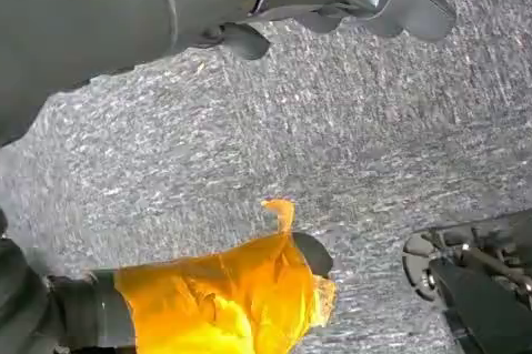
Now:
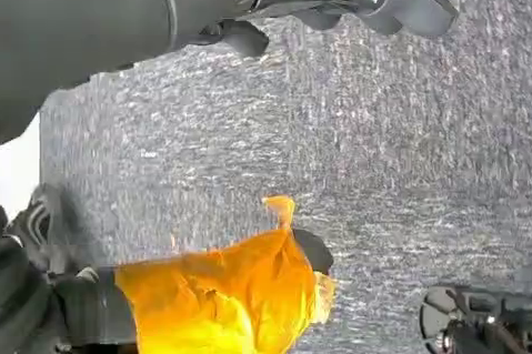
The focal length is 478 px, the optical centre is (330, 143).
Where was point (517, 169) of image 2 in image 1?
[455, 105]
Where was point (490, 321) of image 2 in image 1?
[465, 248]
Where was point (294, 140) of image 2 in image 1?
[248, 137]
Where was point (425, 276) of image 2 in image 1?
[400, 229]
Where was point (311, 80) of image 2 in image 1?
[250, 76]
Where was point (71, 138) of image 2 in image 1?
[30, 198]
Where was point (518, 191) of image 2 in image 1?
[461, 126]
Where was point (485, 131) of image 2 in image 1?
[419, 79]
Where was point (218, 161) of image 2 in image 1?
[181, 178]
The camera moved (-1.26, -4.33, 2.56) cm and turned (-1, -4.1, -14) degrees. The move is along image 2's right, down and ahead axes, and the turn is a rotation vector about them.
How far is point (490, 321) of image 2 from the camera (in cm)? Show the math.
Match in image 1: (465, 248)
Lens distortion: small
Corrected for the turn = (465, 248) rotated by (1, 4.1, 14) degrees = (473, 276)
Parallax in y = 276 - 321 = -45 px
Pixels from centre = 276 - 143 = 133 px
Depth = (focal length * move down - pixels from centre * move ahead) / parallax = (478 * (-4.33) - 133 * 2.56) / (-45) = (-2069.74 - 340.48) / (-45) = -2410.22 / (-45) = 53.6 cm
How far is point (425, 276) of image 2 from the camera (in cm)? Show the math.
Match in image 1: (400, 229)
Lens distortion: small
Corrected for the turn = (400, 229) rotated by (1, 4.1, 14) degrees = (413, 240)
Parallax in y = 240 - 276 = -36 px
Pixels from centre = 240 - 143 = 97 px
Depth = (focal length * move down - pixels from centre * move ahead) / parallax = (478 * (-4.33) - 97 * 2.56) / (-36) = (-2069.74 - 248.32) / (-36) = -2318.06 / (-36) = 64.4 cm
